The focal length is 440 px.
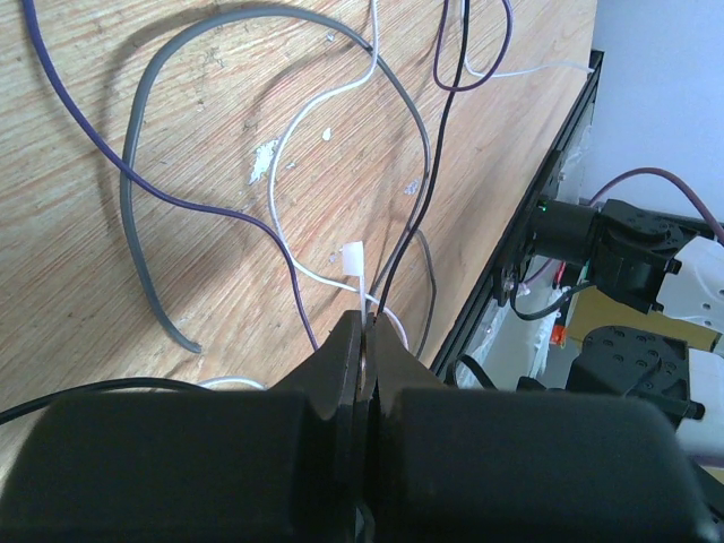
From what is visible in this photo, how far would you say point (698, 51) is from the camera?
559mm

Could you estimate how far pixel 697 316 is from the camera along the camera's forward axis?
372mm

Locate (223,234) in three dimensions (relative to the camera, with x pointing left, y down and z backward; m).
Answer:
(0.046, -0.012, -0.145)

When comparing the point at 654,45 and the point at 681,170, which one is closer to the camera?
the point at 654,45

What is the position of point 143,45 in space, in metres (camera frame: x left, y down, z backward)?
(0.054, -0.056, -0.108)

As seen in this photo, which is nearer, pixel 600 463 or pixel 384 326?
pixel 600 463

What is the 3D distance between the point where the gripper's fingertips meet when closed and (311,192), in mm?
59

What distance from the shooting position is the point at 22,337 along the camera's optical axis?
0.103 m

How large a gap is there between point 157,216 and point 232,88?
0.045 m

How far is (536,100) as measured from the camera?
41.0 centimetres

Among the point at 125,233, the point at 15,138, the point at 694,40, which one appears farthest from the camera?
the point at 694,40

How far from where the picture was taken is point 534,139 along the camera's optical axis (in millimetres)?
442

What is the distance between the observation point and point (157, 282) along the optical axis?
0.425 feet

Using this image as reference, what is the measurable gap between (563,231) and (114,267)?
17.22 inches

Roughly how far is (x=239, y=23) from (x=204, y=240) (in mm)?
65

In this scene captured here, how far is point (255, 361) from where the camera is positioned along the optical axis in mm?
175

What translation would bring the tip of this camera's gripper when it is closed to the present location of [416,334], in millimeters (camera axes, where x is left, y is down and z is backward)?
(-45, 26, -167)

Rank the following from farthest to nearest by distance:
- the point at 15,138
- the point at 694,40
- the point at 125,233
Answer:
the point at 694,40 → the point at 125,233 → the point at 15,138

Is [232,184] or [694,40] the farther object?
[694,40]

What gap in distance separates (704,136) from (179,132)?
2.466 feet

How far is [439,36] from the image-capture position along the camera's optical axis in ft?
0.743

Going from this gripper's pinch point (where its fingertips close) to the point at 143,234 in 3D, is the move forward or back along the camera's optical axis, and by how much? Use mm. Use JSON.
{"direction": "back", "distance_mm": 28}

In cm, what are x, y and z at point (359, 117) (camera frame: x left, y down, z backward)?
(0.1, -6.7, -19.0)

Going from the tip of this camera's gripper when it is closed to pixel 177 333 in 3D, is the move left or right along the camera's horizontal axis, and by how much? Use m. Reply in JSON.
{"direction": "left", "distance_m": 0.052}

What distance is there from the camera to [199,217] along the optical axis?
0.136 meters

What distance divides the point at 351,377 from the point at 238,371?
94 millimetres

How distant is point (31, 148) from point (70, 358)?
5.3 cm
